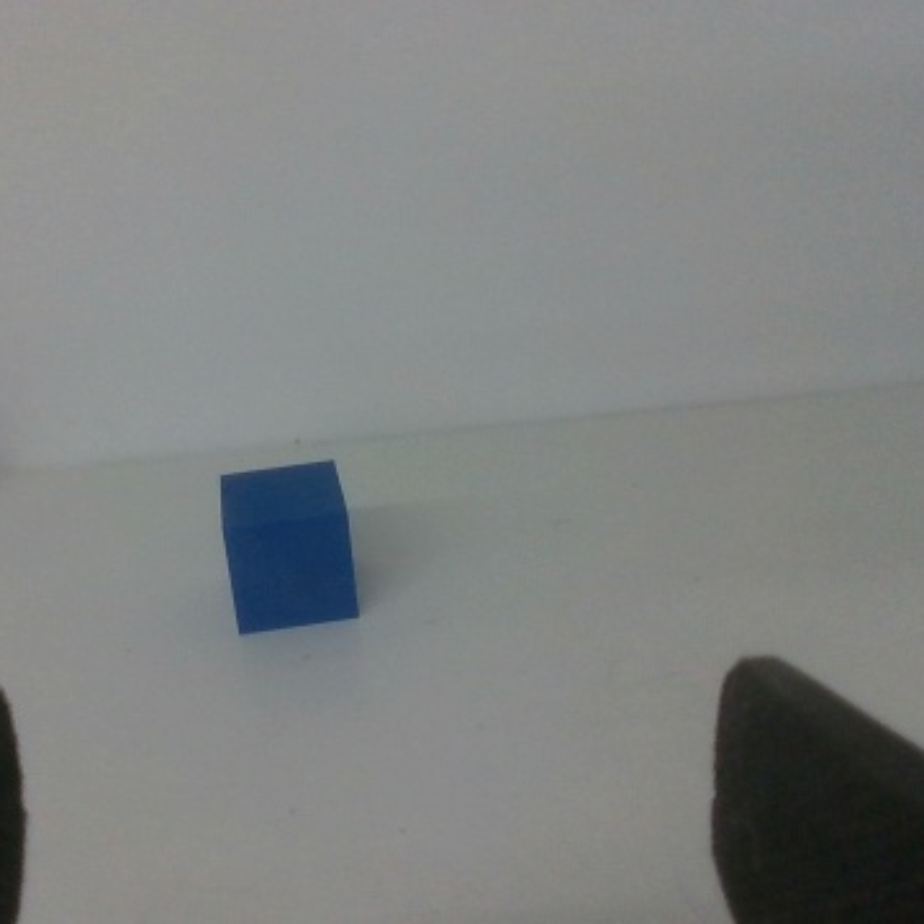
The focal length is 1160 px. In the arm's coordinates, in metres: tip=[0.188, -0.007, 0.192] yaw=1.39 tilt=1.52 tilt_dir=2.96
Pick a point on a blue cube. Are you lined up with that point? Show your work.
Blue cube: pixel (288, 540)
Going straight down, the gripper lands: below the picture
Offset right in the picture: about -0.035 m
Offset up in the picture: about 0.319 m
Picture right, in the arm's axes = (cos(yaw), sin(yaw)) = (cos(1.39), sin(1.39)) = (0.180, 0.984)
Picture up, in the arm's axes = (-sin(yaw), cos(yaw)) = (-0.984, 0.180)
Move = offset right * picture right + offset up * picture up = -0.035 * (0.180, 0.984) + 0.319 * (-0.984, 0.180) = (-0.320, 0.023) m
New position = tip + move = (0.188, -0.007) + (-0.320, 0.023) = (-0.132, 0.016) m
Distance to move = sqrt((-0.320)^2 + 0.023^2) = 0.321 m
Lined up (within 0.02 m)? 0.321 >= 0.02, so no
